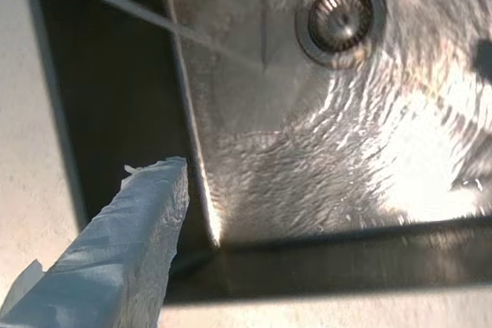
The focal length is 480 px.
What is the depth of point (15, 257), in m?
0.537
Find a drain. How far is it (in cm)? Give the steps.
Position in the image: (342, 12)
Opposite edges: (296, 18), (385, 18)
Size in pixels = 385 - 296 = 89 px
Real size ≈ 11.5 cm
Depth = focal length × real size / size in pixels = 480 × 11.5 / 89 = 62.0 cm
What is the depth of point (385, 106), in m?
0.594
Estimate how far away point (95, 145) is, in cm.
53.6
